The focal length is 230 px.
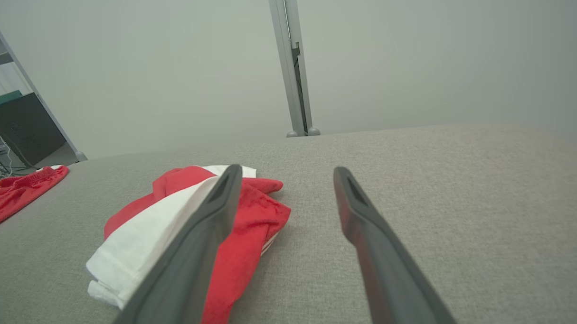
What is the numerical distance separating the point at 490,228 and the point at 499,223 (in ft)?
0.043

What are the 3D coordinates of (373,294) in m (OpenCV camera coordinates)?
(0.025, 0.039, 0.067)

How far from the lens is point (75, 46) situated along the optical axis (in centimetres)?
70.6

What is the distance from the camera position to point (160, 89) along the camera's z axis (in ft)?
2.424

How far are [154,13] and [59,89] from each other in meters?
0.521

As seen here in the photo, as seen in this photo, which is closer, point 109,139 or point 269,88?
point 269,88

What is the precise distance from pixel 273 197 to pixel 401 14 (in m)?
0.540

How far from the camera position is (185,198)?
18.9cm

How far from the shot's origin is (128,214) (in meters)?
0.221

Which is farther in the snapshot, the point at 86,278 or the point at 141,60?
the point at 141,60

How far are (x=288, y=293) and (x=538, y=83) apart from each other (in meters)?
0.793

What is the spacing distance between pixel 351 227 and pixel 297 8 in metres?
0.626

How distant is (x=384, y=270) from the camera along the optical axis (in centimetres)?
6.6

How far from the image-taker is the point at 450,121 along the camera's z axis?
646 millimetres

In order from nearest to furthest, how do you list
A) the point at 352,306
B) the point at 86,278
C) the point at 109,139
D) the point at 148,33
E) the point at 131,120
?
1. the point at 352,306
2. the point at 86,278
3. the point at 148,33
4. the point at 131,120
5. the point at 109,139

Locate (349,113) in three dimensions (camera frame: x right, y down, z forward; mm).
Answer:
(182, -146, 689)

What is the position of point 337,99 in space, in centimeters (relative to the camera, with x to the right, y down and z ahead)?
(14.3, -18.1, 67.3)

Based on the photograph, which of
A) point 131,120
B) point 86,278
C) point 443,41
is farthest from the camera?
point 131,120

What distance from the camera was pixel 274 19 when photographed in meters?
0.580

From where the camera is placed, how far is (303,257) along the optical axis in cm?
21.7

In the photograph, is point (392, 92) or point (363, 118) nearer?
point (392, 92)

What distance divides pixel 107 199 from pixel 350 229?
16.16 inches

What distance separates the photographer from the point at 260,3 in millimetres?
563
